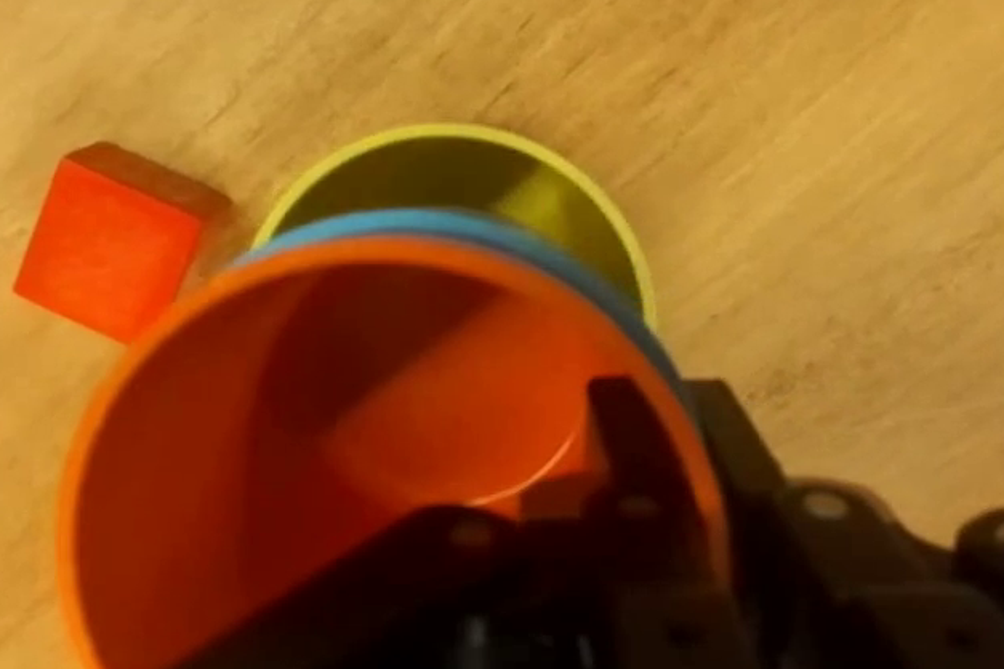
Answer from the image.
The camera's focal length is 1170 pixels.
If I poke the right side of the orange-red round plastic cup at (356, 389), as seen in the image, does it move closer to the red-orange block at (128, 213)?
yes
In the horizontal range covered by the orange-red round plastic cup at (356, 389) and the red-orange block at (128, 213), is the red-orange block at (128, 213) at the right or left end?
left
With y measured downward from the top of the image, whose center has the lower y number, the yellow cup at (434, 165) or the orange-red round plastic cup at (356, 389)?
the yellow cup
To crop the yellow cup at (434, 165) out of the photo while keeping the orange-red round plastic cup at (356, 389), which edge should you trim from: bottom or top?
top
